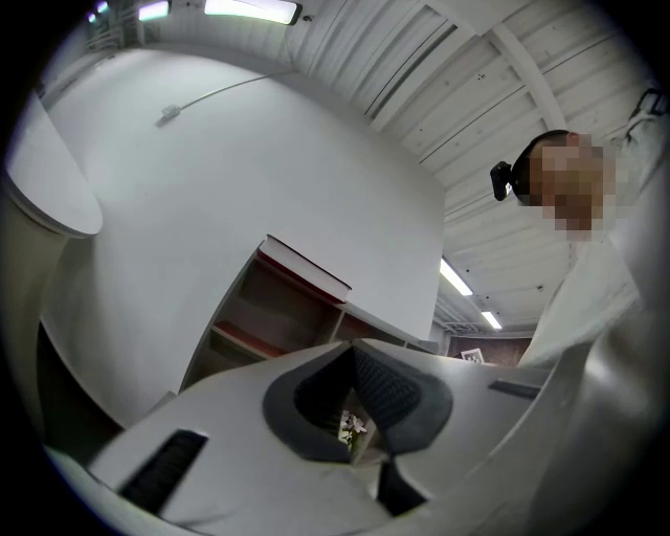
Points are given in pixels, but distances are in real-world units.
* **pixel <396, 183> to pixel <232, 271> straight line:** 1060 millimetres
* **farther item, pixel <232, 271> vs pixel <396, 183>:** Pixel <396, 183>
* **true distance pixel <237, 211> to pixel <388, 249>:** 702 millimetres
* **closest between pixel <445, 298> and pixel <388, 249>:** Pixel <388, 249>
